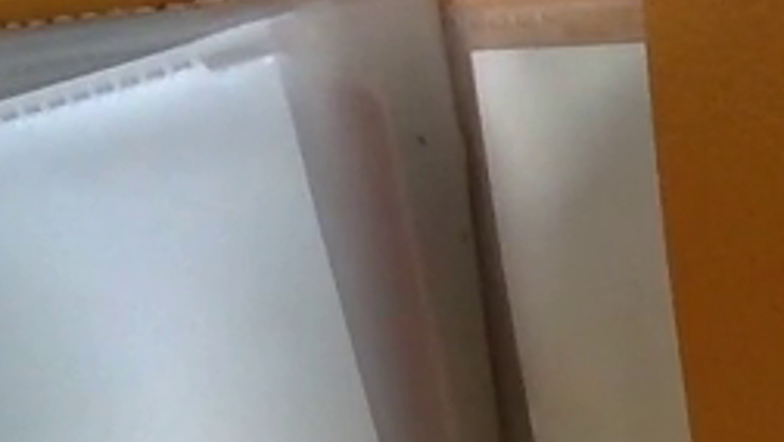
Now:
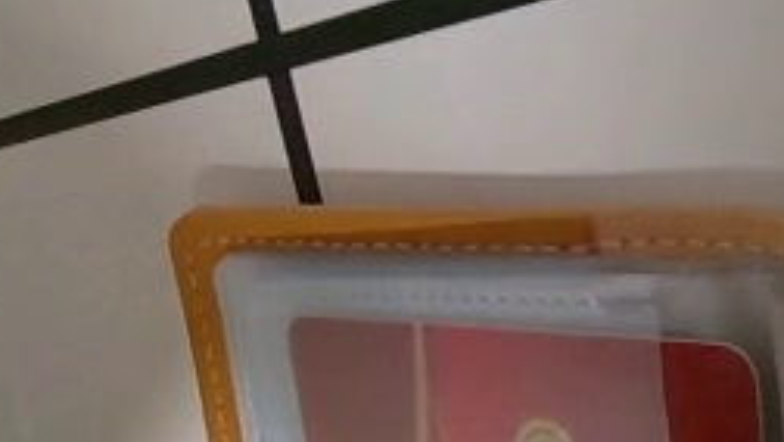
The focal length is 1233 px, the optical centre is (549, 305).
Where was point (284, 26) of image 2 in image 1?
out of view
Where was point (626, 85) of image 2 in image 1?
out of view
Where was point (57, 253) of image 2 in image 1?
out of view
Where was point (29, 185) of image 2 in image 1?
out of view
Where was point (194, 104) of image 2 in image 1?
out of view
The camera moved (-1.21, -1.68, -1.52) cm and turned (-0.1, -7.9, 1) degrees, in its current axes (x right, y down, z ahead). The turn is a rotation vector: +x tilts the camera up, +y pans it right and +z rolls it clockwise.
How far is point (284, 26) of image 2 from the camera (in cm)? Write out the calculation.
Match in image 1: out of view, so can't triangulate
Depth by eye: about 13.3 cm
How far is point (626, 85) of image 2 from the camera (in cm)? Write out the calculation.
Match in image 1: out of view, so can't triangulate
Depth by eye: about 11.0 cm
